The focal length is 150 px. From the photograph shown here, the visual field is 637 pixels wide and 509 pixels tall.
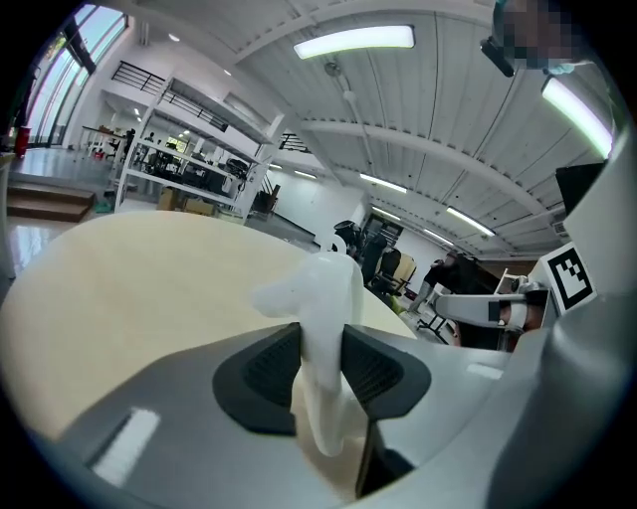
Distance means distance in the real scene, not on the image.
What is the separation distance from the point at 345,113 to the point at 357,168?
2094 millimetres

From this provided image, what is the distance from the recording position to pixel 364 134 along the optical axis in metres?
2.115

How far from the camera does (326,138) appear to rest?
3162 millimetres

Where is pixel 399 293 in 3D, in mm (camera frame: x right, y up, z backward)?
(1578, -826, -2599)

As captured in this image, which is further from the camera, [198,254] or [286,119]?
[286,119]

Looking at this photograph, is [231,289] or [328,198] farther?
[328,198]

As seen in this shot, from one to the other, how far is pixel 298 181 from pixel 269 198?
1415mm

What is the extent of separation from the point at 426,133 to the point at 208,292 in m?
2.901

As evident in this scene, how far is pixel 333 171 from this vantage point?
4.602 meters

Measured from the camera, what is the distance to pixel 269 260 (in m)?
0.516

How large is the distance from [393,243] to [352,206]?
86.12 inches

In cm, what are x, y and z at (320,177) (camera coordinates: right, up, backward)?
(14.3, 287.4, -548.2)

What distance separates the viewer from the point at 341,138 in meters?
2.902

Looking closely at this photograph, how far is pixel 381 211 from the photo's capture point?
5320 mm

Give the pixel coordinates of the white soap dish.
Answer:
(328,319)

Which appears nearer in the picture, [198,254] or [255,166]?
[198,254]

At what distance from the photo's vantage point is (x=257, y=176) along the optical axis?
2415 millimetres

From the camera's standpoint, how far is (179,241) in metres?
0.318
